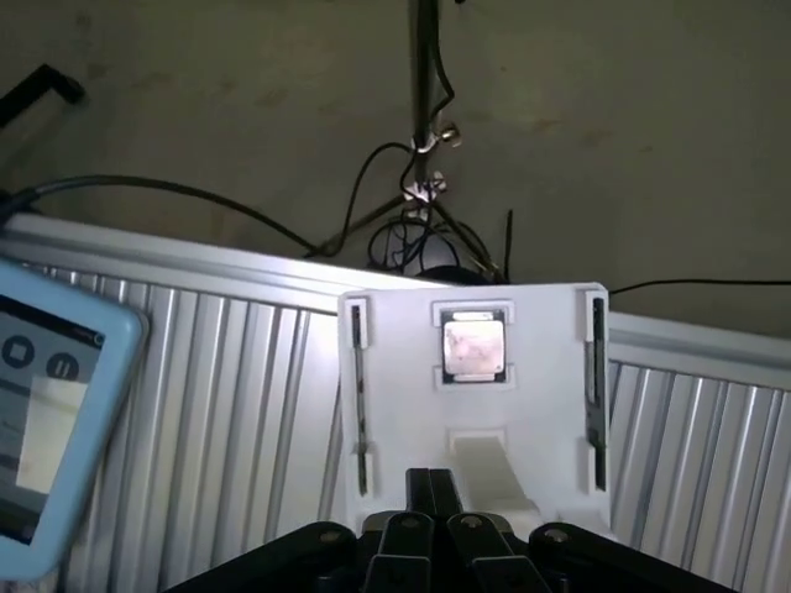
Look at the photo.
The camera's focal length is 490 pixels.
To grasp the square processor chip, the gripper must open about 4.4 cm.
